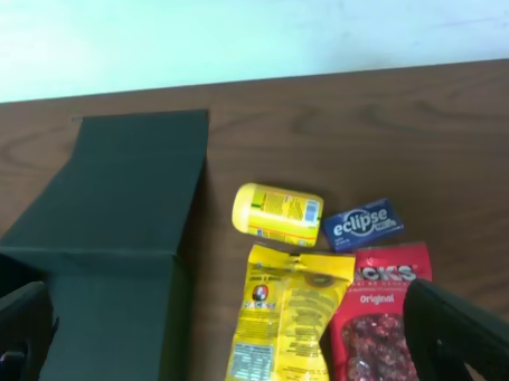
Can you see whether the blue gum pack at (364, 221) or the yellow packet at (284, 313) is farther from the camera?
I'd go with the blue gum pack.
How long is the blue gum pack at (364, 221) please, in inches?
Best guess, 3.2 inches.
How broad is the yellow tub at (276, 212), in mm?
55 millimeters, roughly.
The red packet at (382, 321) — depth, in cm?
Approximately 33.6 centimeters.
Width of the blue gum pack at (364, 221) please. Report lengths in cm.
4.2 centimeters wide.
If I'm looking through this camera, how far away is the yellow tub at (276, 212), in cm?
37.7 centimeters, roughly.
